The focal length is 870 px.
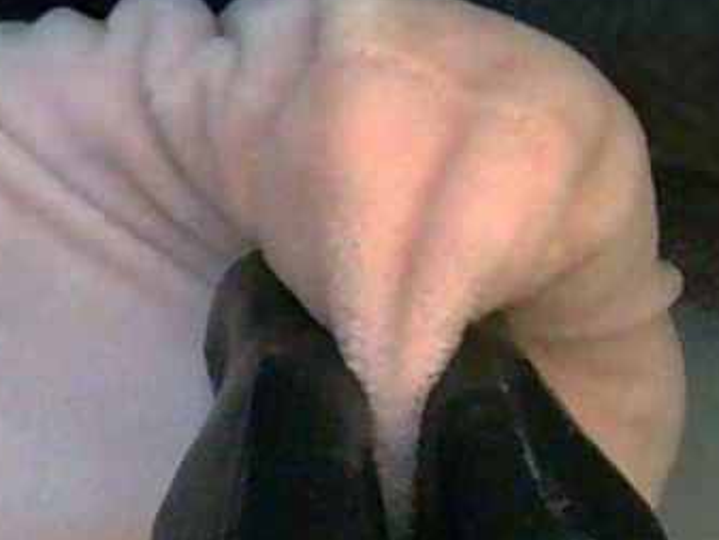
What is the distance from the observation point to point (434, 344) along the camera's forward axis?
0.073m

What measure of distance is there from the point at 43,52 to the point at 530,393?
0.232 feet

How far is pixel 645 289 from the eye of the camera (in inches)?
4.10

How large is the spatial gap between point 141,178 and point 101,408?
1.10 inches

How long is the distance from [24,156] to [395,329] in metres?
0.055

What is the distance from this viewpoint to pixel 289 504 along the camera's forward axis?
0.199 ft

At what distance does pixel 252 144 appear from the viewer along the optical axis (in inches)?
3.40

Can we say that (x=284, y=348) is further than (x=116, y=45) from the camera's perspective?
No

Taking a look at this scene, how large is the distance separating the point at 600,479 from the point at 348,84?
39 millimetres

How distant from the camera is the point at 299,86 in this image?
3.28 inches

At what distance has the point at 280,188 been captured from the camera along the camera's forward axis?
0.082 meters

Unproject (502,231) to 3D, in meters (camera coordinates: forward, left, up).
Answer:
(0.078, -0.012, 0.003)

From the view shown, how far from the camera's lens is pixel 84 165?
100mm

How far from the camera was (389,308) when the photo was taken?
7.4 centimetres

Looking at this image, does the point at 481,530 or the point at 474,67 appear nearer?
the point at 481,530

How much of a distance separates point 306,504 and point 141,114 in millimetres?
55

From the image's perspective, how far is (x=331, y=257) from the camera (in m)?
0.076

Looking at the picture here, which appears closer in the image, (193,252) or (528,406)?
(528,406)

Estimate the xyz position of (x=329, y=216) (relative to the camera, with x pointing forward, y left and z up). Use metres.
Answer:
(0.077, 0.003, 0.005)

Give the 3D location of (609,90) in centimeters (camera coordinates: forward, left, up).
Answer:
(9.2, -2.5, 1.8)
